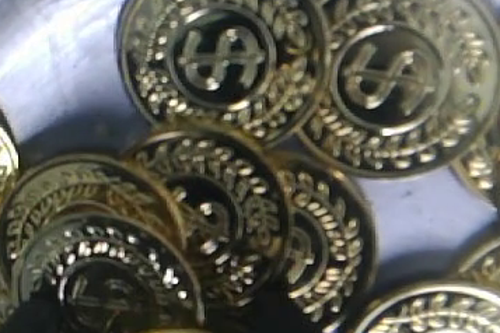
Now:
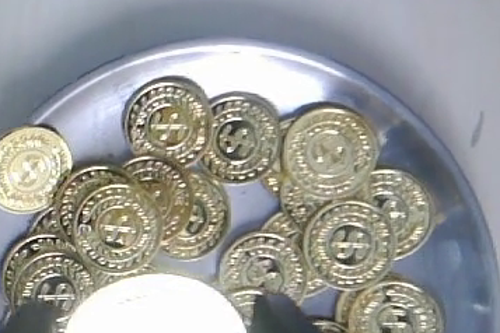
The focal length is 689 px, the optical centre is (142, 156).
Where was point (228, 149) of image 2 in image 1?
[370, 99]
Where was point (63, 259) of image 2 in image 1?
out of view
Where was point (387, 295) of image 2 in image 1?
out of view
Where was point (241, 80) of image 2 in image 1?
out of view
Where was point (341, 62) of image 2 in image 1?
out of view
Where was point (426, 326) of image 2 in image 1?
out of view
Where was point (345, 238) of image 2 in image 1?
out of view
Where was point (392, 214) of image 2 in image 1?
out of view
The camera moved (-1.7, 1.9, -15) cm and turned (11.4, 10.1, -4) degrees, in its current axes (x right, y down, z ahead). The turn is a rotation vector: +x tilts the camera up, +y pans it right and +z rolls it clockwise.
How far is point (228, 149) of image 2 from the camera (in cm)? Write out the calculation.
Match in image 1: (370, 99)
Lens distortion: small
With the camera's turn undone = (370, 99) rotated by (-11.4, -10.1, 4) degrees = (241, 248)
Disparity in y = 248 − 149 = 99 px
Pixels from centre = 248 − 156 = 92 px
Depth = (focal length × move down − pixels from centre × move ahead) ÷ disparity = (689 × 1.9 − 92 × (-15)) ÷ 99 = (1309.1 − (-1380)) ÷ 99 = 2689.1 ÷ 99 = 27.2 cm
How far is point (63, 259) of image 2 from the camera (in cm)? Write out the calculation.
Match in image 1: out of view, so can't triangulate
Depth by eye ≈ 26.4 cm
